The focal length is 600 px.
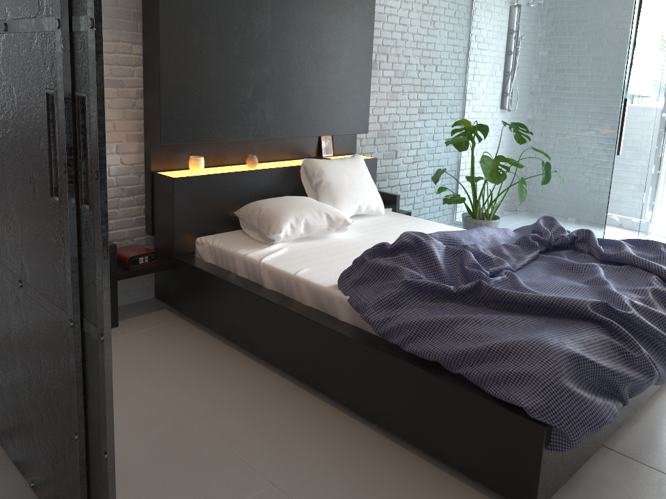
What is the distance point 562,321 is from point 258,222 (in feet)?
5.77

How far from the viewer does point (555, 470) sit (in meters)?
2.01

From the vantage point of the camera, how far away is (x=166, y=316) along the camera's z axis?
3.37 m

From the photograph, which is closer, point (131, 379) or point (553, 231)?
point (131, 379)

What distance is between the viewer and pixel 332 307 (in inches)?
103

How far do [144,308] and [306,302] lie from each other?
122 centimetres

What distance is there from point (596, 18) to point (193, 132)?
3264mm

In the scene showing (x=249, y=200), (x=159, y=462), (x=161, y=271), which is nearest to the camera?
(x=159, y=462)

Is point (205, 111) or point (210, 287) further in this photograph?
point (205, 111)

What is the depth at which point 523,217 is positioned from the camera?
5.27m

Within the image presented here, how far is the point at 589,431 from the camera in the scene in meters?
1.90

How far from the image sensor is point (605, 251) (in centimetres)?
288

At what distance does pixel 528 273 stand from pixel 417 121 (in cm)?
260

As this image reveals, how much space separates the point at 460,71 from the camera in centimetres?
532

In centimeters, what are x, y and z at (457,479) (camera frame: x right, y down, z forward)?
(43, 79, 216)

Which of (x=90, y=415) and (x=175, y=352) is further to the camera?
(x=175, y=352)

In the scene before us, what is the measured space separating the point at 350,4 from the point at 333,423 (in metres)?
2.76

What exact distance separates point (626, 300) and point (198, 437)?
65.8 inches

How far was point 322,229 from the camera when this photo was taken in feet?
11.1

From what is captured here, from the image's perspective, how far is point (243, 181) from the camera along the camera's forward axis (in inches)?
138

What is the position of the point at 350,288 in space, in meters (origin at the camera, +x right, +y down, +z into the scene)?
(0.07, 0.17, 2.58)

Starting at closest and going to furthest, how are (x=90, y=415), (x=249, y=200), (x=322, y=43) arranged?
(x=90, y=415)
(x=249, y=200)
(x=322, y=43)

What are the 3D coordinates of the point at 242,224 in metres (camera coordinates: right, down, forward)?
(-0.53, -0.15, 3.51)
